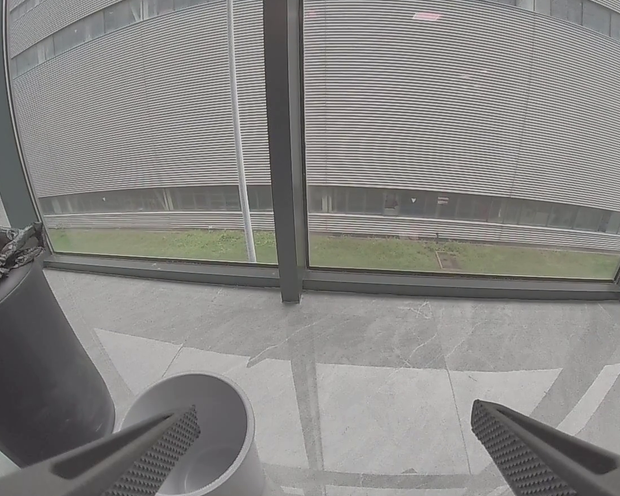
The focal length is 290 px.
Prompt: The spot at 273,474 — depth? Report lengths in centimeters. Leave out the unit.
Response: 51.0

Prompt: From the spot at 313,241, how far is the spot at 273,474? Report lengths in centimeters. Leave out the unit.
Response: 76.1

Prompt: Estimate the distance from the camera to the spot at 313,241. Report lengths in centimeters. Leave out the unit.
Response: 107.9

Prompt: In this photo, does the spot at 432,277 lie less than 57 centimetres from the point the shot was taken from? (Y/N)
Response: N

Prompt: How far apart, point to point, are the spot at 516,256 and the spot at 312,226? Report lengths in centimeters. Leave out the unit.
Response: 79.7

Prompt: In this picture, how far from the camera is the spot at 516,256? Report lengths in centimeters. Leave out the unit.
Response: 97.5

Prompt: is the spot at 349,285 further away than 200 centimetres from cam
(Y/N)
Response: N

